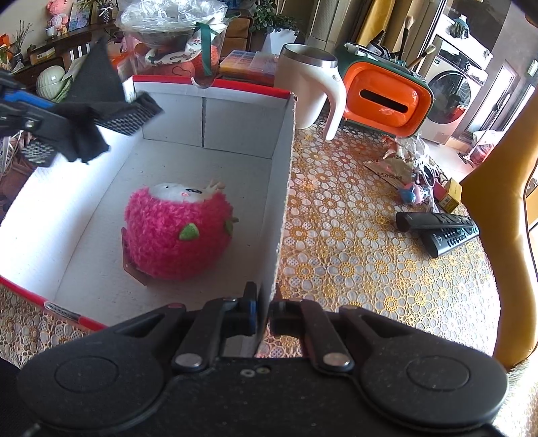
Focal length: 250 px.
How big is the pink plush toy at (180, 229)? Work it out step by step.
Physical size ≈ 7.6 cm
Opposite edges: (180, 184), (182, 280)
Size in the image = √((182 - 180)² + (280 - 184)²) = 96 px
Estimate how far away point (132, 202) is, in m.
0.180
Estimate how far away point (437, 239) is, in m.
0.293
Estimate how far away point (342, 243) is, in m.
0.286
